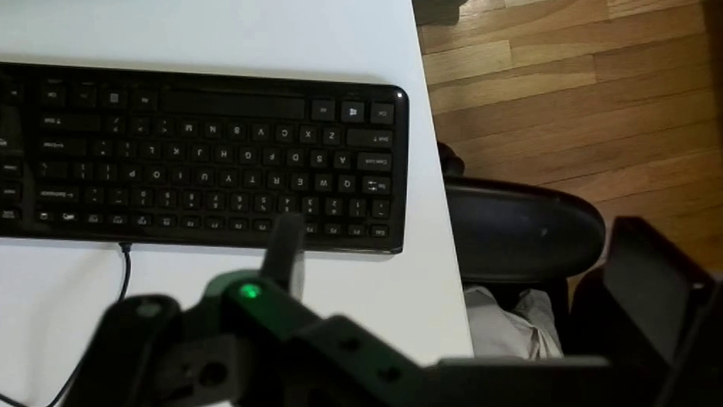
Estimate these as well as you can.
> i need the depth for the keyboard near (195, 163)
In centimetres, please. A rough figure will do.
Estimated at 45 centimetres.
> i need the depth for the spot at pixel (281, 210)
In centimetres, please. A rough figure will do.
Estimated at 46 centimetres.
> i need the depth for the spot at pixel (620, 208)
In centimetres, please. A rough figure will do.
Estimated at 127 centimetres.
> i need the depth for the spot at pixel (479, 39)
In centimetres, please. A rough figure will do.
Estimated at 119 centimetres.
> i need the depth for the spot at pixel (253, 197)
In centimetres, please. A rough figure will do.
Estimated at 46 centimetres.
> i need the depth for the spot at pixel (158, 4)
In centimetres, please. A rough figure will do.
Estimated at 45 centimetres.
